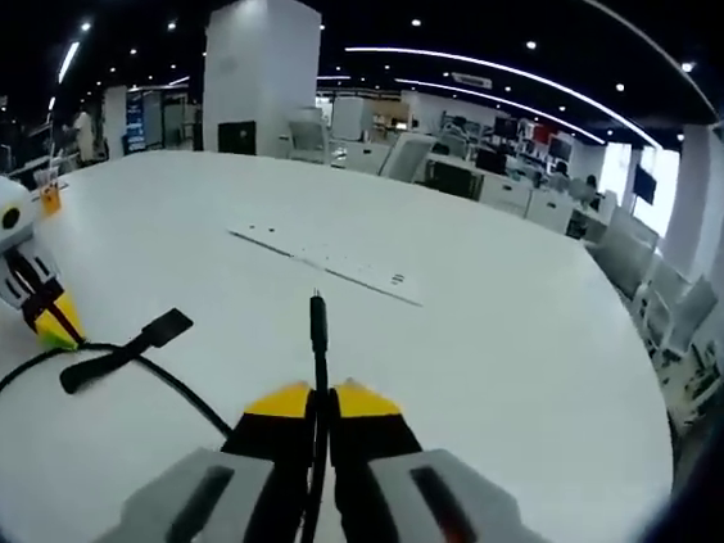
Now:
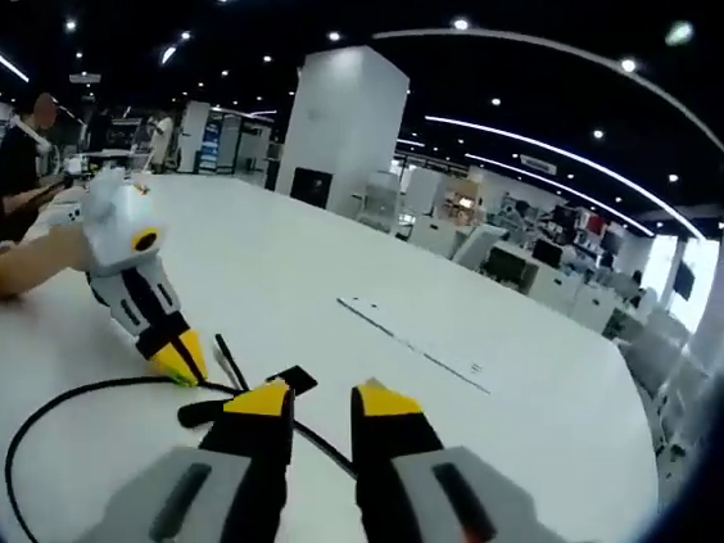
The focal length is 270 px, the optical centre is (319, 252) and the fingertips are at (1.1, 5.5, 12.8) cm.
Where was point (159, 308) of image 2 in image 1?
[37, 279]
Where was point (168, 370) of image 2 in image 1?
[50, 337]
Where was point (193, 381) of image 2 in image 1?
[73, 344]
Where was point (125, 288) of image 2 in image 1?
[7, 268]
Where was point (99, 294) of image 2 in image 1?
out of view
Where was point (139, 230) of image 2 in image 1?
[3, 209]
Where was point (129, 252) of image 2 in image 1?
[1, 232]
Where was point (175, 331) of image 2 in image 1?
[50, 298]
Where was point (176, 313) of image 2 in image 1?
[52, 281]
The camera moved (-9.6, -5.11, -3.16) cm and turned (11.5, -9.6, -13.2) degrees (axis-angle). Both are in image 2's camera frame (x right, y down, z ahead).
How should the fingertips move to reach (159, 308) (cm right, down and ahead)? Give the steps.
Match in image 1: (37, 279)
Lens distortion: too large to triangulate
Depth by eye ≈ 21.9 cm
Right of the camera ≈ -15.1 cm
Down from the camera ≈ 5.3 cm
From the fingertips = (right, down, depth) - fingertips = (-15.1, 5.3, 21.9) - (1.1, 5.5, 12.8) = (-16.2, -0.2, 9.1) cm
If I closed now, would that point be between the fingertips? no
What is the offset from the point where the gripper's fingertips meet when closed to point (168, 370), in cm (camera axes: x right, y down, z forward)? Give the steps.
Match in image 1: (50, 337)
Lens distortion: too large to triangulate
Depth by eye ≈ 19.9 cm
Right of the camera ≈ -13.6 cm
Down from the camera ≈ 10.7 cm
From the fingertips = (right, down, depth) - fingertips = (-13.6, 10.7, 19.9) - (1.1, 5.5, 12.8) = (-14.7, 5.2, 7.1) cm
If I closed now, would that point be between the fingertips? no
